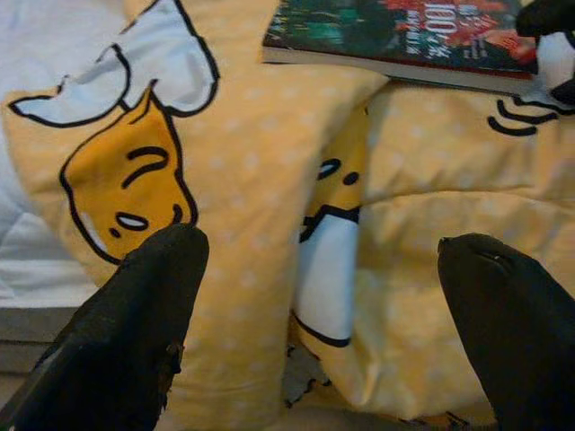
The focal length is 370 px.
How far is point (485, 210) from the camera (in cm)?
25.4
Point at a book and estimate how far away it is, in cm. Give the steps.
Location: (444, 42)
Edges: (263, 47), (535, 47)
Apparent size = 535 - 263 = 272 px
True size: about 20.4 cm
Depth = focal length * true size / apparent size = 370 * 20.4 / 272 = 27.7 cm
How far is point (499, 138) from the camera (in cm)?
25.7
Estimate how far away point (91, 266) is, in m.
0.30
